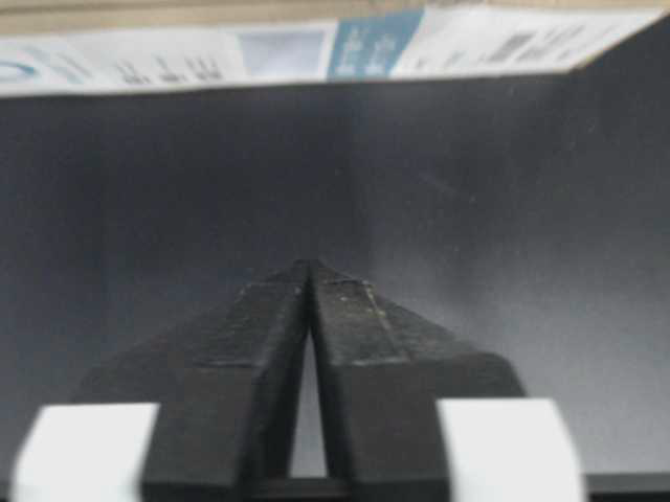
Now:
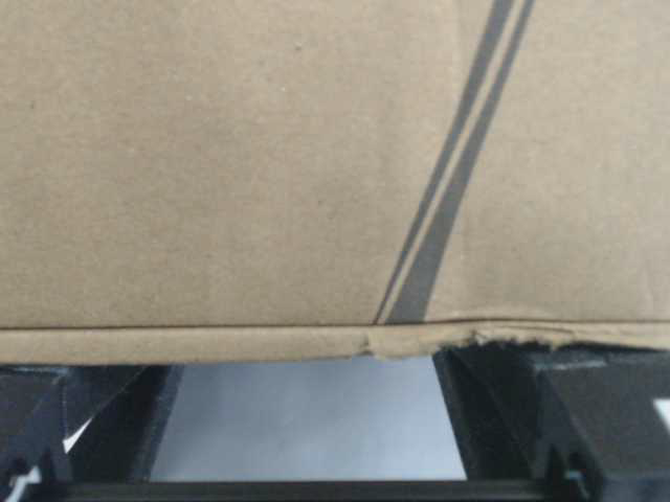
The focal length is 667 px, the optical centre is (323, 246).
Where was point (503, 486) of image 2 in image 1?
on the gripper
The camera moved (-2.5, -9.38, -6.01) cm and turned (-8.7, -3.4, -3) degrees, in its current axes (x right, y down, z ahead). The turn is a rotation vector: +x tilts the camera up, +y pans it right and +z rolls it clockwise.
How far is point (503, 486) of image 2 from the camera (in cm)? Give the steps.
In image 1: it moves with the camera, so can't triangulate
Estimated depth ~ 8.3 cm
